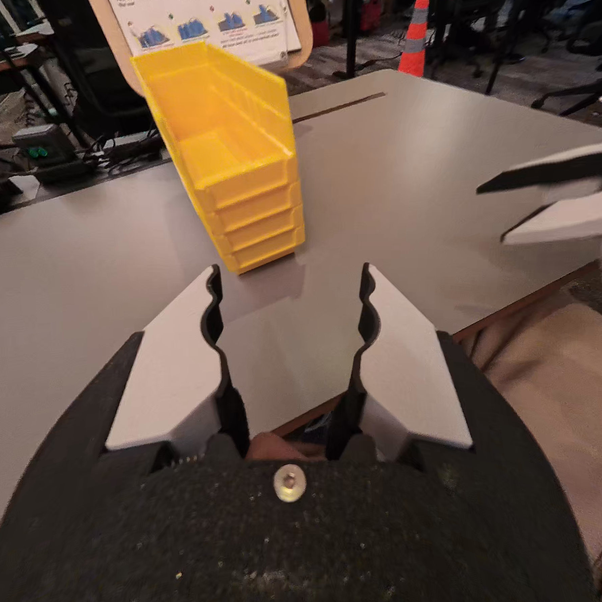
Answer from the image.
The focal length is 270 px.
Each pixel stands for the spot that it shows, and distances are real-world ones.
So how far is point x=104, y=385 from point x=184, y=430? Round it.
3 centimetres
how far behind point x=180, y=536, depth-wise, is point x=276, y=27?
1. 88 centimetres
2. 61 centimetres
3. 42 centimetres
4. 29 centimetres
3
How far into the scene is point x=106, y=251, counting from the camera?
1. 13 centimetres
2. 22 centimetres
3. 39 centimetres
3
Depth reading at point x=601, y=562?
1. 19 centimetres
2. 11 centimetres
1
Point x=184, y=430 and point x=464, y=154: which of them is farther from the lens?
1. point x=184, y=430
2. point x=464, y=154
2
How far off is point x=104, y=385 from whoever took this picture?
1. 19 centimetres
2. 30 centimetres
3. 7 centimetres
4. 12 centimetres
3
